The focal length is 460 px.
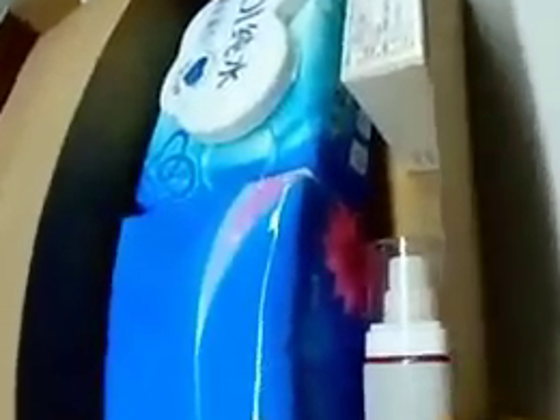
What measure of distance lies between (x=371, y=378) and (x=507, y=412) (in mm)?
52

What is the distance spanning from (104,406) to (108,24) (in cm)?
18.0

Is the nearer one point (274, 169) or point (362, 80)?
point (362, 80)

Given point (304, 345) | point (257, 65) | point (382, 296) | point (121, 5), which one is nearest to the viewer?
point (304, 345)

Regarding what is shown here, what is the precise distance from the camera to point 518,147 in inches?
6.70

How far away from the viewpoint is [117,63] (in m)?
0.22

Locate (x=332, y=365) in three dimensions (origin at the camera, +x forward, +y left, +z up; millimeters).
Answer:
(135, -14, -48)

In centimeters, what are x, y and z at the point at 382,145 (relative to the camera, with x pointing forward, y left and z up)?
(19.5, -4.5, 2.9)

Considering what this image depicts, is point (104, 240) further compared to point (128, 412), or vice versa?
point (104, 240)

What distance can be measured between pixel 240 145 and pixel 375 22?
0.07 metres

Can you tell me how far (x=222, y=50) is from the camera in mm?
194

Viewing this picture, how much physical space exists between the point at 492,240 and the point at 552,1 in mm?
143

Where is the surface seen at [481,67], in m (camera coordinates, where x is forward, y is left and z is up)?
(0.197, -0.094, 0.071)

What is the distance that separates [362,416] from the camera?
13.6 centimetres

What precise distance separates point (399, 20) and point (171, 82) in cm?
11.6

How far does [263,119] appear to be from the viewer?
0.17 meters

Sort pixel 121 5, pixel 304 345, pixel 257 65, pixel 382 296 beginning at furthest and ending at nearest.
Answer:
pixel 121 5 → pixel 257 65 → pixel 382 296 → pixel 304 345

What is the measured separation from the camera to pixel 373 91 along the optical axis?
0.15 m

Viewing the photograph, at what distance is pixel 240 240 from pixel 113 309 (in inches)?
2.80

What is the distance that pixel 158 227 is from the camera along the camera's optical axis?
18.1 centimetres

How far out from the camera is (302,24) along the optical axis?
0.610ft

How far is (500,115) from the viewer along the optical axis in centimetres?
18.1
